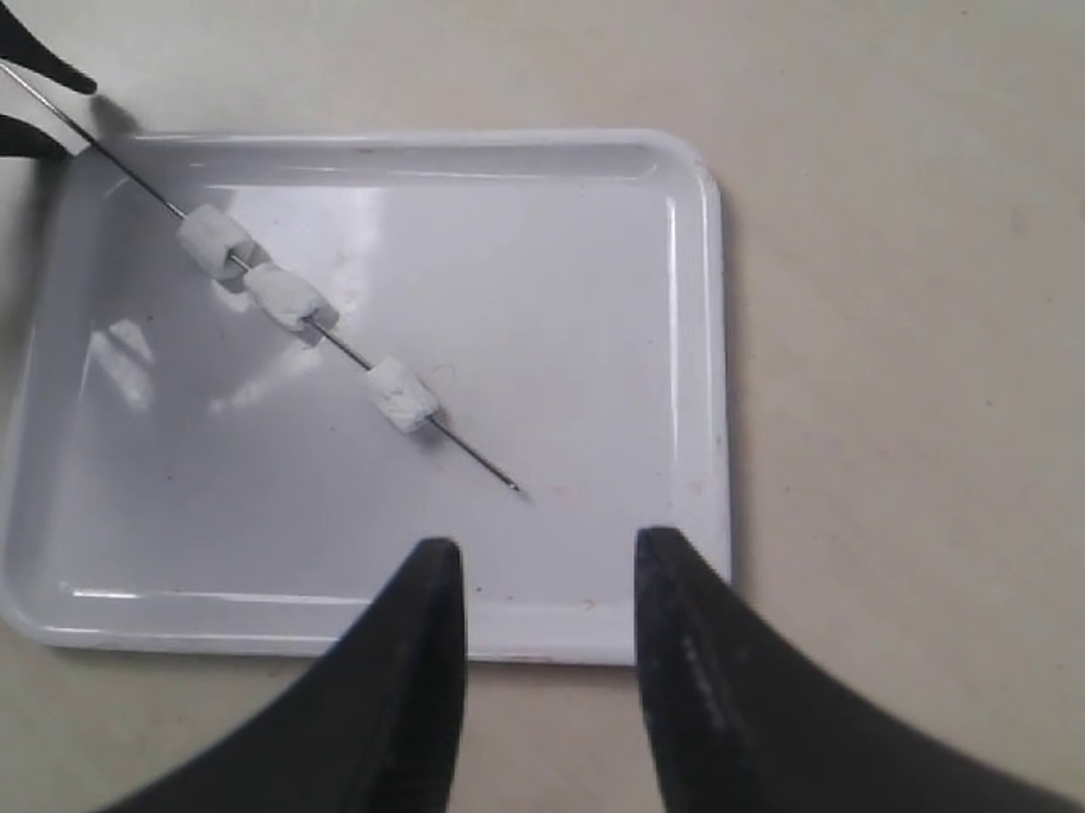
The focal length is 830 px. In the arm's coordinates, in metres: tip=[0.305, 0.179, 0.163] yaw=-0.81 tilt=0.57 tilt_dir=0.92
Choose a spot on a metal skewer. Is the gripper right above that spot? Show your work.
Metal skewer: at (73, 126)
Spot straight below the gripper: (582, 569)
Offset right in the picture ≈ -0.211 m
Offset up in the picture ≈ 0.176 m
Picture right, in the arm's axes = (cos(yaw), sin(yaw)) = (cos(-0.81), sin(-0.81)) = (0.689, -0.724)
Picture up, in the arm's axes = (-sin(yaw), cos(yaw)) = (0.724, 0.689)
Move = offset right · picture right + offset up · picture up = -0.211 · (0.689, -0.724) + 0.176 · (0.724, 0.689) = (-0.018, 0.274) m
Goal = tip + move = (0.305, 0.179) + (-0.018, 0.274) = (0.287, 0.453) m
Length of the move = √((-0.018)² + 0.274²) = 0.275 m
Lined up (within 0.02 m)? 0.275 ≥ 0.02, so no
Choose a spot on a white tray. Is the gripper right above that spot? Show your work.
White tray: at (209, 492)
Spot straight below the gripper: (582, 569)
Offset right in the picture ≈ -0.138 m
Offset up in the picture ≈ 0.026 m
Picture right, in the arm's axes = (cos(yaw), sin(yaw)) = (cos(-0.81), sin(-0.81)) = (0.689, -0.724)
Picture up, in the arm's axes = (-sin(yaw), cos(yaw)) = (0.724, 0.689)
Move = offset right · picture right + offset up · picture up = -0.138 · (0.689, -0.724) + 0.026 · (0.724, 0.689) = (-0.076, 0.118) m
Goal = tip + move = (0.305, 0.179) + (-0.076, 0.118) = (0.229, 0.297) m
Length of the move = √((-0.076)² + 0.118²) = 0.140 m
Lined up (within 0.02 m)? 0.140 ≥ 0.02, so no
